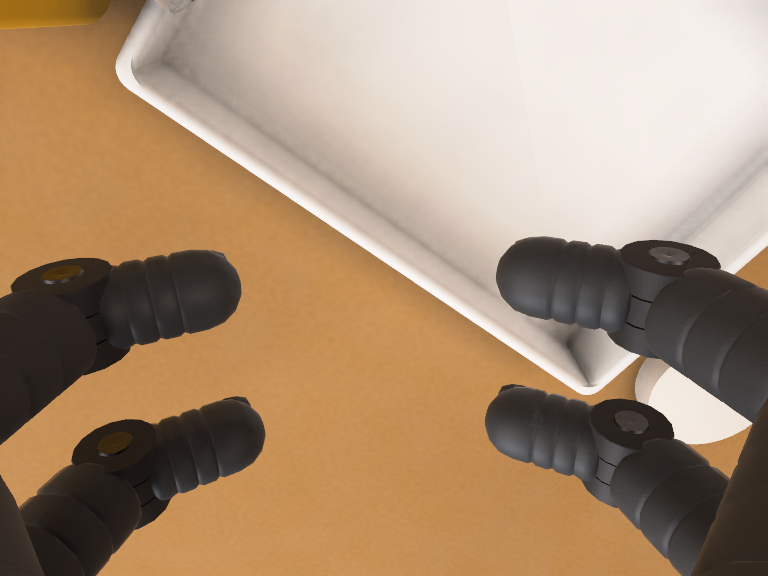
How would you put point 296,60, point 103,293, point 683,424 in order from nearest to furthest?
point 103,293, point 296,60, point 683,424

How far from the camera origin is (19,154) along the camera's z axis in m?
0.33

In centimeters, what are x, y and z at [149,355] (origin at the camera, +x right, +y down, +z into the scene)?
(-16.2, 4.7, 39.6)

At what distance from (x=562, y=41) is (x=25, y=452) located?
18.32 inches

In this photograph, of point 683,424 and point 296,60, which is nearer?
point 296,60

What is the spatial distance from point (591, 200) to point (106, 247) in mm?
300

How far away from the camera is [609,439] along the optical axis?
4.41 inches

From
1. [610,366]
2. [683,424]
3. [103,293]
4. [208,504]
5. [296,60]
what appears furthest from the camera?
[208,504]

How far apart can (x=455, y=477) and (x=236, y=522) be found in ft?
0.61

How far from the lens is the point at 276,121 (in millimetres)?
317

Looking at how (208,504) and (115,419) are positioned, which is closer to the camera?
(115,419)

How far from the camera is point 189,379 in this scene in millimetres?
407

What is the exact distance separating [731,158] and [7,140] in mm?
417

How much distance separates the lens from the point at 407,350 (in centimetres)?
40.1

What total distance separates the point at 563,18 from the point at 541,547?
0.43 metres

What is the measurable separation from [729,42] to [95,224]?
37.4 centimetres

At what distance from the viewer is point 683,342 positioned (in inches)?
3.50

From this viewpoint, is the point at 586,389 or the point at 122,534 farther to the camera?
the point at 586,389

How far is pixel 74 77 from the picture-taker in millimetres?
309

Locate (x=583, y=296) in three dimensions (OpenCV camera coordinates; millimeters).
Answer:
(35, 2, 101)

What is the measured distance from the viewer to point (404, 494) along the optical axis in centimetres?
46.9

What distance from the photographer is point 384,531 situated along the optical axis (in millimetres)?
490

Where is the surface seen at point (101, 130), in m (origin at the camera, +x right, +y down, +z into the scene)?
(-0.159, -0.089, 0.322)
